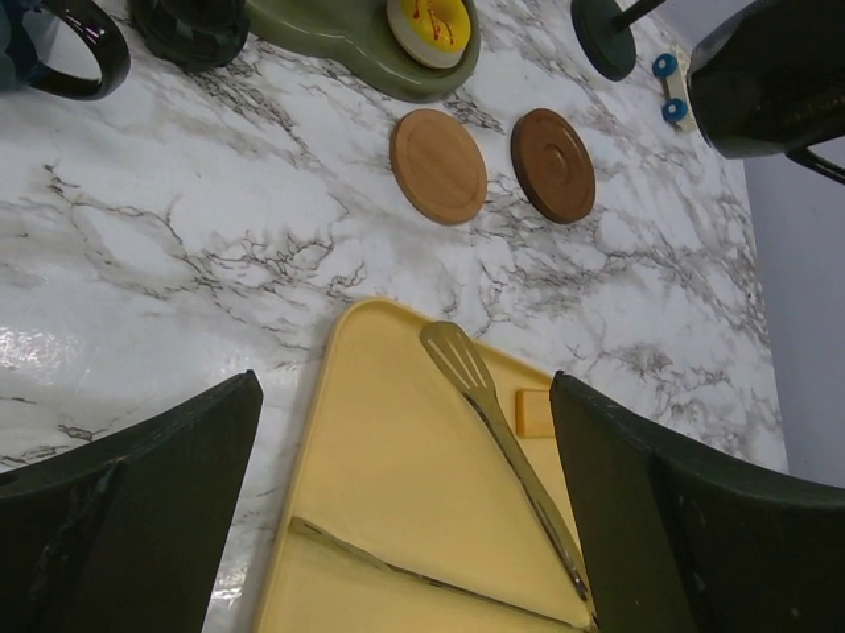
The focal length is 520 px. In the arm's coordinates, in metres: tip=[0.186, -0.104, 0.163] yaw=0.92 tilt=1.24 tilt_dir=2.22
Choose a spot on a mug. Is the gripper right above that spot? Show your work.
Mug: at (33, 25)
Spot straight below the gripper: (232, 422)
Error right in the picture ≈ -0.109 m
Error up in the picture ≈ 0.146 m
Picture right, in the arm's axes = (cos(yaw), sin(yaw)) = (cos(0.92), sin(0.92)) = (0.606, 0.796)
Picture up, in the arm's axes = (-sin(yaw), cos(yaw)) = (-0.796, 0.606)
Move = error right × picture right + error up × picture up = -0.109 × (0.606, 0.796) + 0.146 × (-0.796, 0.606) = (-0.182, 0.002) m
New position = tip + move = (0.186, -0.104) + (-0.182, 0.002) = (0.004, -0.102) m
Distance to move = √((-0.182)² + 0.002²) = 0.182 m
Lined up (within 0.02 m)? 0.182 ≥ 0.02, so no
